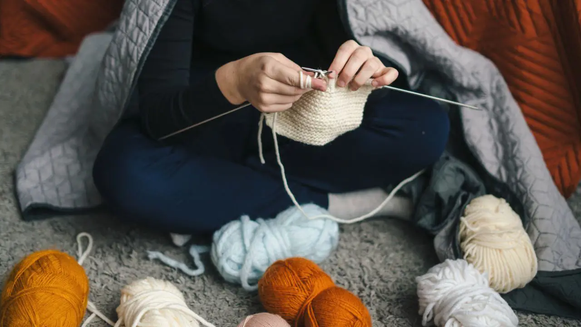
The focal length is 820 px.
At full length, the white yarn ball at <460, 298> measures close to 14.4 cm.
